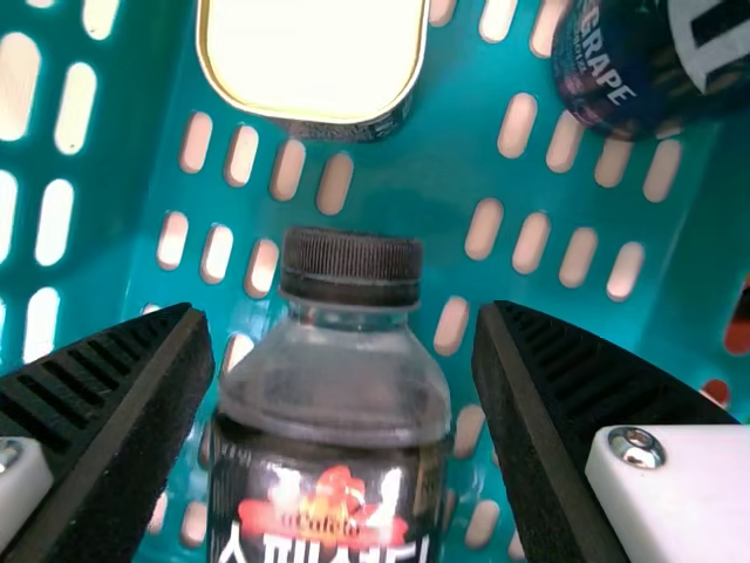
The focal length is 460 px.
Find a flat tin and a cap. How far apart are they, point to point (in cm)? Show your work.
Flat tin: at (311, 53), depth ~ 11.2 cm
Cap: at (352, 268), depth ~ 11.2 cm
Difference across the image ~ 5.4 cm
Depth difference = 11.2 - 11.2 = 0.0 cm
Distance = sqrt(difference across the image**2 + depth difference**2) = sqrt(5.4**2 + 0.0**2) = 5.4 cm
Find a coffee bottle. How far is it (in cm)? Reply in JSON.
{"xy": [334, 399], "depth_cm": 10.9}
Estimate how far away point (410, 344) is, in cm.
12.7
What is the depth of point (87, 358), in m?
0.09
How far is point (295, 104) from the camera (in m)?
0.11
